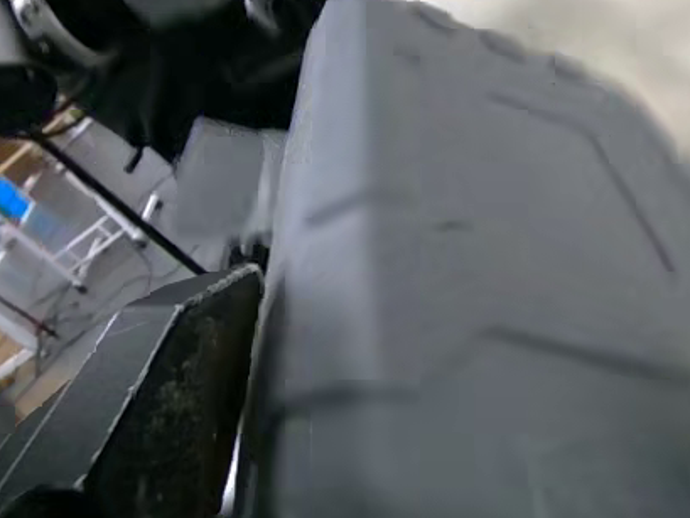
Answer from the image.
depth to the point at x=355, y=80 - 0.148m
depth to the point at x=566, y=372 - 0.087m
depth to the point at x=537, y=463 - 0.077m
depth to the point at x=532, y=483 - 0.075m
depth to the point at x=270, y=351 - 0.091m
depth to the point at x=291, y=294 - 0.099m
